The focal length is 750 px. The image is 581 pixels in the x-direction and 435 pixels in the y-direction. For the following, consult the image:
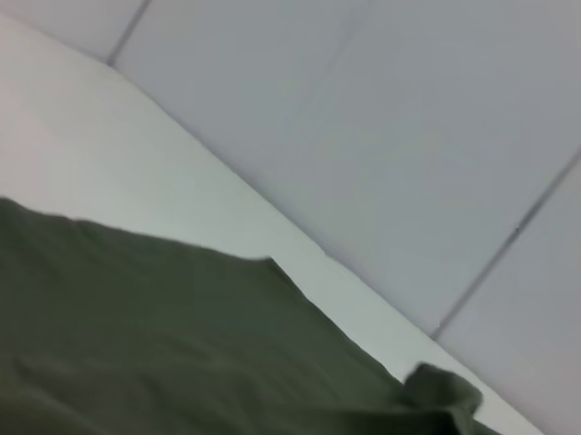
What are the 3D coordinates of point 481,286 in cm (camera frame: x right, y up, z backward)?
(24.5, -9.0, -98.3)

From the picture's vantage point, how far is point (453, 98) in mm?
1052

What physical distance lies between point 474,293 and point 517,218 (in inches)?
4.30

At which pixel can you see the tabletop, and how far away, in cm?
(8,117), 69.9 cm

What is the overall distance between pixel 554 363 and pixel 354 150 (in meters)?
0.403

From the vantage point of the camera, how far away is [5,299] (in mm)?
392

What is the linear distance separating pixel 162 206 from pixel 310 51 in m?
0.525

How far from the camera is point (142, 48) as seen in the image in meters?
1.347

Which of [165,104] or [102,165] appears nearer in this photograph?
[102,165]

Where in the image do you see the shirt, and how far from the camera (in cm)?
(133, 378), 39.9 cm

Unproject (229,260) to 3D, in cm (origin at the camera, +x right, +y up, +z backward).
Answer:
(-5.8, -4.1, -70.5)

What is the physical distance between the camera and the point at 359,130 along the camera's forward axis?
43.96 inches

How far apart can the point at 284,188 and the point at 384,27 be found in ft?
0.918

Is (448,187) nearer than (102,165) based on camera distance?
No

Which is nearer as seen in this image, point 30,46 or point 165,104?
point 30,46

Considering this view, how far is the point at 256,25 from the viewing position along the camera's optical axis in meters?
1.242

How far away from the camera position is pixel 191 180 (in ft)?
3.134

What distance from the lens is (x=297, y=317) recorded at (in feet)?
2.185

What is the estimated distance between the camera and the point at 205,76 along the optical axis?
1274 mm
